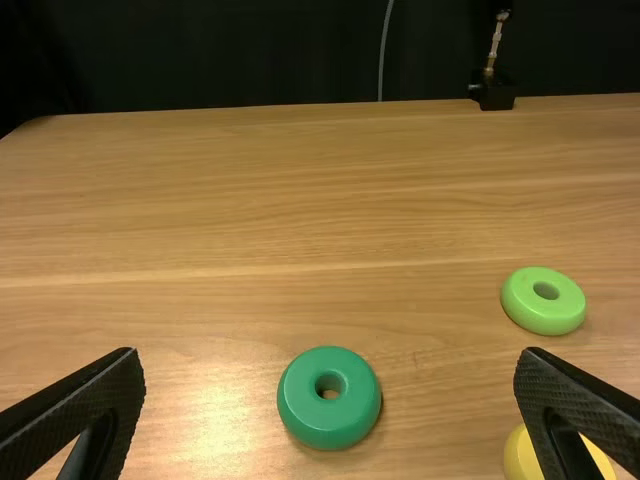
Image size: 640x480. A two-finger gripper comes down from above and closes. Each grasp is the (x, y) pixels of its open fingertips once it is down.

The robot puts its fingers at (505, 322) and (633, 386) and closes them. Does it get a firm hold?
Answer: No

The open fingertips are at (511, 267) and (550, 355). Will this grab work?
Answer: Yes

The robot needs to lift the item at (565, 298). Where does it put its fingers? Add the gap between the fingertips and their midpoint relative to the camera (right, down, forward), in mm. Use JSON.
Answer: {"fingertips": [[486, 283], [597, 333]], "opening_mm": 75, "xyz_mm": [151, 48, 272]}

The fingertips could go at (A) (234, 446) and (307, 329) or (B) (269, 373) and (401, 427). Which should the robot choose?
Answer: B

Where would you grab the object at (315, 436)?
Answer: [[260, 404], [396, 401]]

